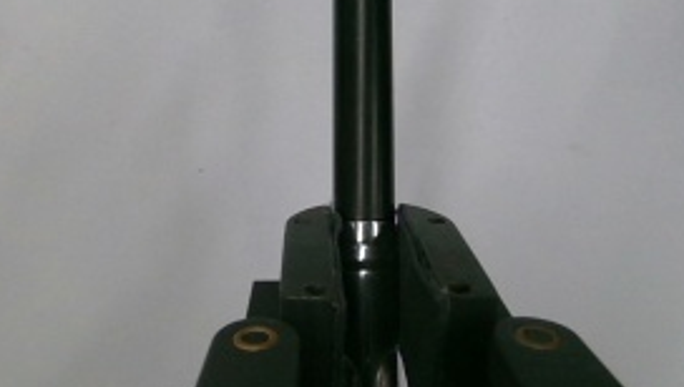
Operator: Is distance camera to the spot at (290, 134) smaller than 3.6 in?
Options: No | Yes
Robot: No
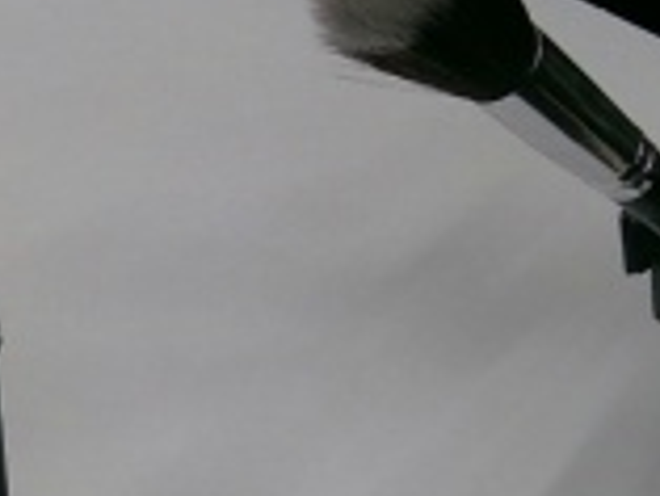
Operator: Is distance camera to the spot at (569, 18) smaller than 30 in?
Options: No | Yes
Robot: Yes
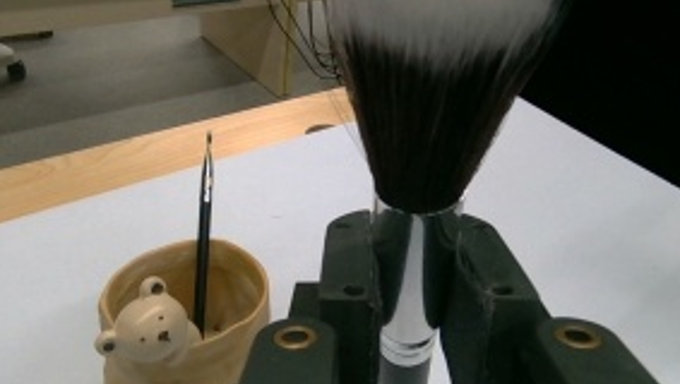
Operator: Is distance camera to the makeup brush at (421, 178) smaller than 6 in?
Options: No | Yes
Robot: Yes
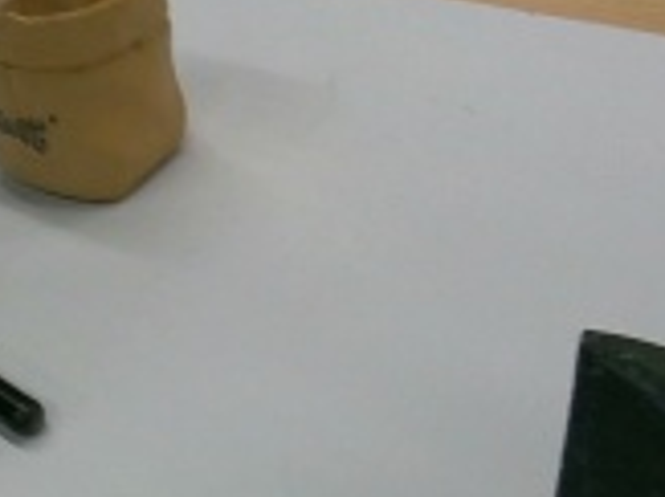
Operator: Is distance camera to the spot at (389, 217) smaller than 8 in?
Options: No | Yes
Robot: No
